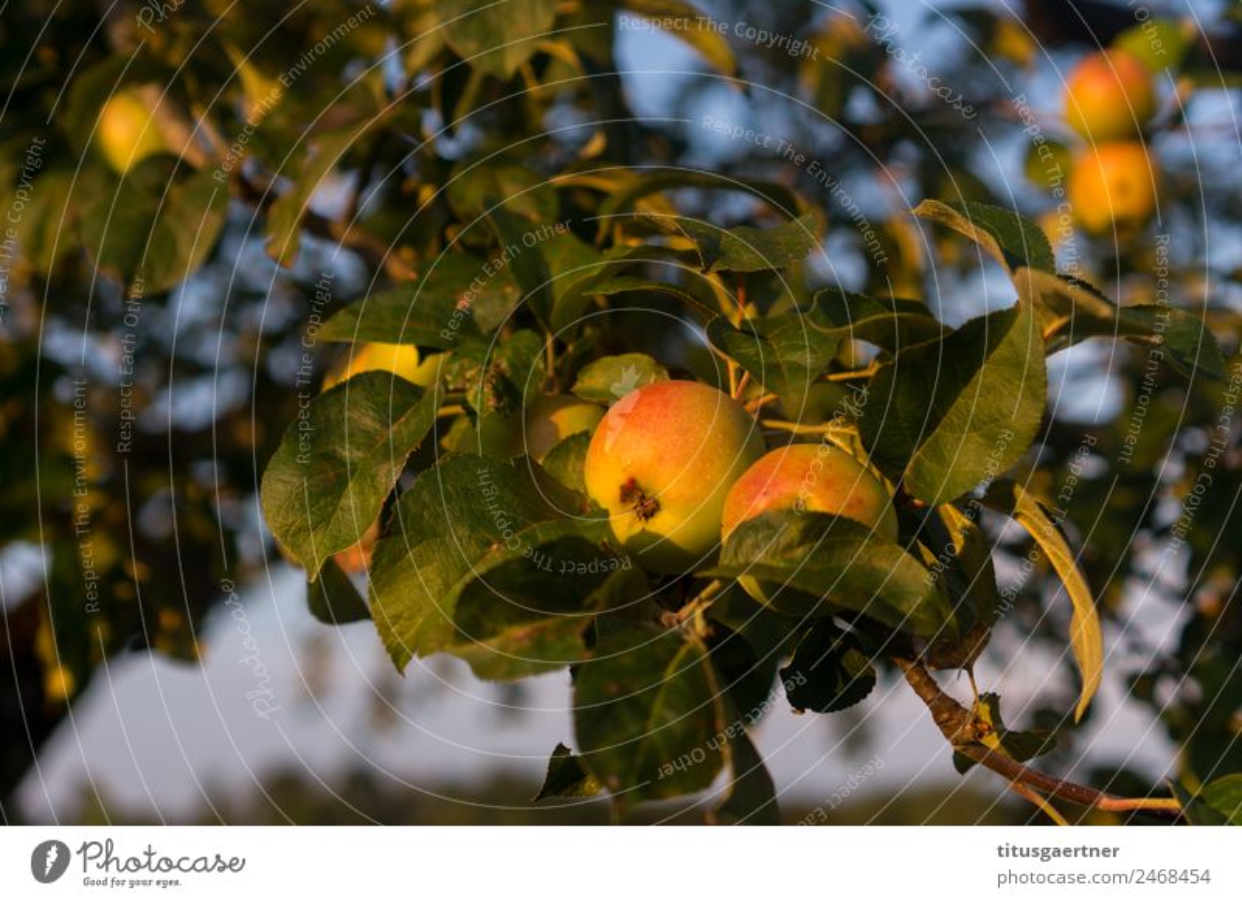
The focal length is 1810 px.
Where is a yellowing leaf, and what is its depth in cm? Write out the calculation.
Pixel: (1068, 576)
Endpoints: (1009, 480), (1096, 688)
Apparent size = sqrt((1096 - 1009)**2 + (688 - 480)**2) = 225 px
Physical size ~ 8.1 cm
Depth = focal length * physical size / apparent size = 1810 * 8.1 / 225 = 65.2 cm
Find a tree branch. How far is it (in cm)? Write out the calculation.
Pixel: (1002, 761)
Endpoints: (893, 662), (1176, 814)
Apparent size = sqrt((1176 - 893)**2 + (814 - 662)**2) = 321 px
Physical size ~ 11.4 cm
Depth = focal length * physical size / apparent size = 1810 * 11.4 / 321 = 64.3 cm
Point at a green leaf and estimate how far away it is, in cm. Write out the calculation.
Pixel: (837, 570)
Endpoints: (732, 536), (949, 607)
Apparent size = sqrt((949 - 732)**2 + (607 - 536)**2) = 228 px
Physical size ~ 7.5 cm
Depth = focal length * physical size / apparent size = 1810 * 7.5 / 228 = 59.5 cm
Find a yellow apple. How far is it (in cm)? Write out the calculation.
Pixel: (669, 469)
Endpoints: (640, 562), (697, 382)
Apparent size = sqrt((697 - 640)**2 + (562 - 382)**2) = 189 px
Physical size ~ 6.7 cm
Depth = focal length * physical size / apparent size = 1810 * 6.7 / 189 = 64.2 cm
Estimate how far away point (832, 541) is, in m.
0.59
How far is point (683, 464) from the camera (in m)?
0.63
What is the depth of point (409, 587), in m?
0.65
